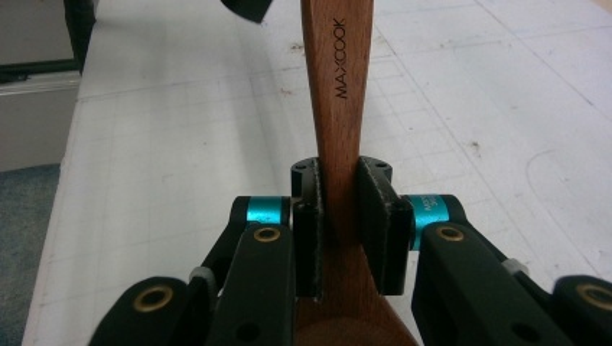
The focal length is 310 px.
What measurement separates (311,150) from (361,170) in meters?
0.11

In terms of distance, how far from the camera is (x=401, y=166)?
198mm

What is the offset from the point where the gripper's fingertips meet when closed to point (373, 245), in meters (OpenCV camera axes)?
(0.008, 0.012, -0.031)

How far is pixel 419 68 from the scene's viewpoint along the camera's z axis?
0.26 metres

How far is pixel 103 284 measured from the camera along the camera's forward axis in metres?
0.15

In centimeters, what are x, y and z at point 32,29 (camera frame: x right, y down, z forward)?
(-119.8, -62.4, 136.5)

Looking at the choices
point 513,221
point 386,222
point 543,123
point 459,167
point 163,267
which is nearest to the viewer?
point 386,222

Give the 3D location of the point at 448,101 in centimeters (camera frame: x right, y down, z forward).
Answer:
(10.7, -5.3, 23.5)

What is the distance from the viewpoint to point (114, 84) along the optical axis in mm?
232

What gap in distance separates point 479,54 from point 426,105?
0.09 metres

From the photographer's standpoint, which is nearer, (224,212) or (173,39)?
(224,212)

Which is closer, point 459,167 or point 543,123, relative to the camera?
point 459,167

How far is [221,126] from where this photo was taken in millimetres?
211

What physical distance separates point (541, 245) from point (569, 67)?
190 mm

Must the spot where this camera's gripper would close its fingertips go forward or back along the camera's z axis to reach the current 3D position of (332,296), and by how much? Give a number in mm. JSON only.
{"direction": "back", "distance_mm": 24}

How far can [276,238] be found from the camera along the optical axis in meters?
0.07

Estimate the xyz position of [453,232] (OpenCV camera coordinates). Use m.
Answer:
(0.032, 0.013, 0.067)

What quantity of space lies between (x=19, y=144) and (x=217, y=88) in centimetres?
116.2

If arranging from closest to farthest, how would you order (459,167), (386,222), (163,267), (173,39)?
1. (386,222)
2. (163,267)
3. (459,167)
4. (173,39)

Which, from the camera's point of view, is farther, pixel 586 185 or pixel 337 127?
pixel 586 185

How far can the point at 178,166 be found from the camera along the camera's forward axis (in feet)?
0.63

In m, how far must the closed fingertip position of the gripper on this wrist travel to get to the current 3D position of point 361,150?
0.10

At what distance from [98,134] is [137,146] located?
0.097 feet

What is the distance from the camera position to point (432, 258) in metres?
0.06

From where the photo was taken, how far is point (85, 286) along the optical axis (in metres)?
0.15

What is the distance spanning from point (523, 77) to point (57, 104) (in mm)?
1392

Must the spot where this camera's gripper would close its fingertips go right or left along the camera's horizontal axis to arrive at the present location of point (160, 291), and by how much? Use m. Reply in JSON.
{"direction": "left", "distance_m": 0.035}
